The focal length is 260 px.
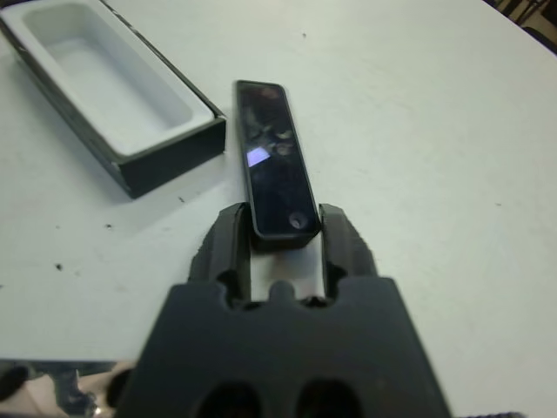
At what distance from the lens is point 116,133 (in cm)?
9.6

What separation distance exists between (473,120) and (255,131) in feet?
0.633

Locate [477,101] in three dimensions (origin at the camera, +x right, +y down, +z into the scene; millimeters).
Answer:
(168, -108, 227)

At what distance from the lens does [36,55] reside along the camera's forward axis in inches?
4.01

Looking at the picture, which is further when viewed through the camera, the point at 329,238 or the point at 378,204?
the point at 378,204

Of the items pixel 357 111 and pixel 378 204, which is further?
pixel 357 111

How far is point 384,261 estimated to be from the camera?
127mm

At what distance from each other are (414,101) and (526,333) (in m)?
0.168

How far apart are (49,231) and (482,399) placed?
189 mm

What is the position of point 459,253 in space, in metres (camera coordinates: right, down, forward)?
(0.094, 0.017, 0.141)

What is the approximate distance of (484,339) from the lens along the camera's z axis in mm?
121

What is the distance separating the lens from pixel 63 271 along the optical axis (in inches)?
3.62

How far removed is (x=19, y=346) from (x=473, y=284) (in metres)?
0.191

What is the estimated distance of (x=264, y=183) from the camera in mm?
109

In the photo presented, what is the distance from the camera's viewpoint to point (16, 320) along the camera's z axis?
0.268 ft

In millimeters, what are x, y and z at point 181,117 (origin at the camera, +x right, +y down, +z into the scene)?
(-50, -49, 121)

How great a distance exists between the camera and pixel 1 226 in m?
0.093

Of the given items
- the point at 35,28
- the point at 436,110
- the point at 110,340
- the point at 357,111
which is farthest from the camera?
the point at 436,110

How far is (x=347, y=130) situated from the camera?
0.543 ft

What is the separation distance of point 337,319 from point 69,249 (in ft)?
0.333

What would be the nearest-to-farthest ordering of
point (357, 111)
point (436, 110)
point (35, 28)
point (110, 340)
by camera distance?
1. point (110, 340)
2. point (35, 28)
3. point (357, 111)
4. point (436, 110)

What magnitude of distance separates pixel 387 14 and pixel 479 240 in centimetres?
25.4

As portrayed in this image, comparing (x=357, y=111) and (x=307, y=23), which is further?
(x=307, y=23)
